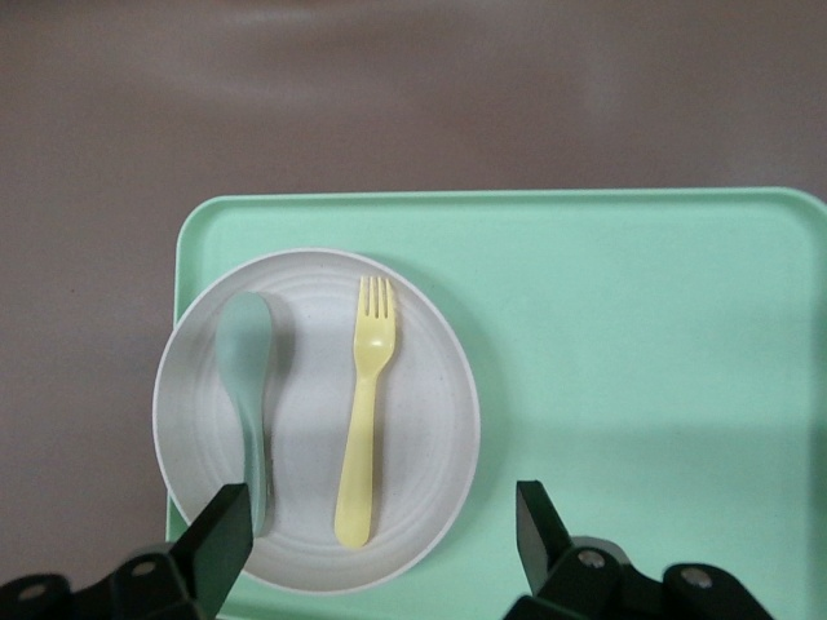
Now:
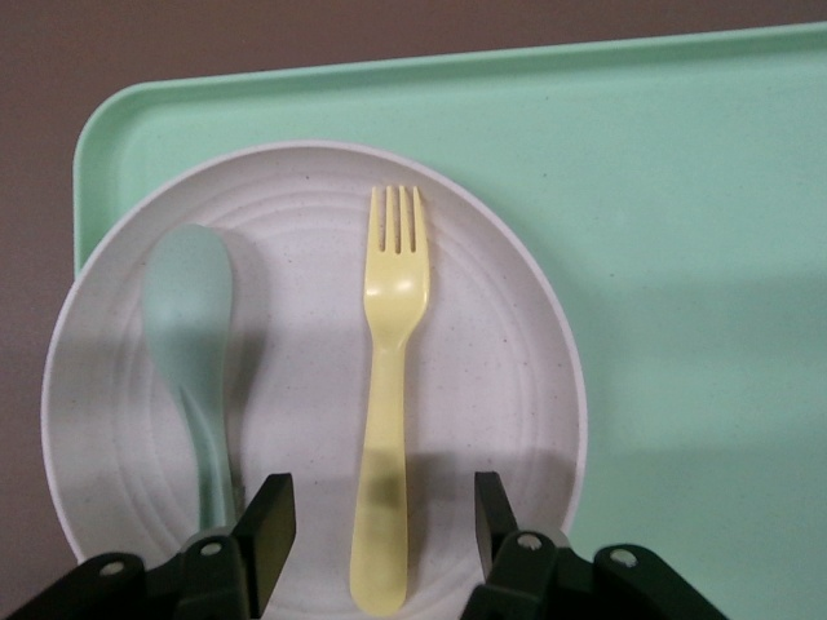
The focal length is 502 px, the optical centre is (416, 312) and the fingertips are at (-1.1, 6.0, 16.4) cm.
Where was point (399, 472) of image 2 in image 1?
[368, 458]
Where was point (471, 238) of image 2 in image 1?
[422, 313]
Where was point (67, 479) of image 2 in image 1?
[165, 442]
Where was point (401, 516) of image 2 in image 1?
[368, 486]
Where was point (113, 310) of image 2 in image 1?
[197, 341]
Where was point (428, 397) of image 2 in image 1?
[391, 411]
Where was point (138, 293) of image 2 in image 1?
[213, 331]
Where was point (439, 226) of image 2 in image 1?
[403, 303]
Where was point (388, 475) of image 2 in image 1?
[361, 459]
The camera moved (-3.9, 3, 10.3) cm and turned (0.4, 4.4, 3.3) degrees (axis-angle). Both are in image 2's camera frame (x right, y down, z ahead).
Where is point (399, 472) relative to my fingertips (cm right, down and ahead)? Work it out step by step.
In image 1: (368, 458)
Lens distortion: small
Corrected for the turn = (368, 458) rotated by (-0.4, -4.4, -3.3) degrees = (337, 467)
Parallax in x = 337 - 399 = -62 px
Pixels from centre = 337 - 416 = -79 px
Depth = (focal length * move right - pixels from centre * move ahead) / parallax = (502 * (-3.9) - (-79) * 10.3) / (-62) = (-1957.8 - (-813.7)) / (-62) = -1144.1 / (-62) = 18.5 cm
Right of the camera = (x - centre x) * depth / focal length = (399 - 416) * 18.5 / 502 = -0.6 cm
Down from the camera = (y - centre y) * depth / focal length = (472 - 312) * 18.5 / 502 = 5.9 cm
From the fingertips = (right, down, depth) - fingertips = (-0.6, 5.9, 18.5) - (-1.1, 6.0, 16.4) = (0.5, -0.1, 2.1) cm
Would closing now pinch that exact spot? no
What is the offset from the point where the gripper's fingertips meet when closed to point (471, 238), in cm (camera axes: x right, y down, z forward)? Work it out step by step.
In image 1: (422, 313)
Lens distortion: small
Corrected for the turn = (422, 313) rotated by (-0.4, -4.4, -3.3) degrees = (384, 317)
Parallax in x = 384 - 471 = -87 px
Pixels from centre = 384 - 416 = -32 px
Depth = (focal length * move right - pixels from centre * move ahead) / parallax = (502 * (-3.9) - (-32) * 10.3) / (-87) = (-1957.8 - (-329.6)) / (-87) = -1628.2 / (-87) = 18.7 cm
Right of the camera = (x - centre x) * depth / focal length = (471 - 416) * 18.7 / 502 = 2.0 cm
Down from the camera = (y - centre y) * depth / focal length = (238 - 312) * 18.7 / 502 = -2.8 cm
From the fingertips = (right, down, depth) - fingertips = (2.0, -2.8, 18.7) - (-1.1, 6.0, 16.4) = (3.1, -8.8, 2.3) cm
Would closing now pinch that exact spot? no
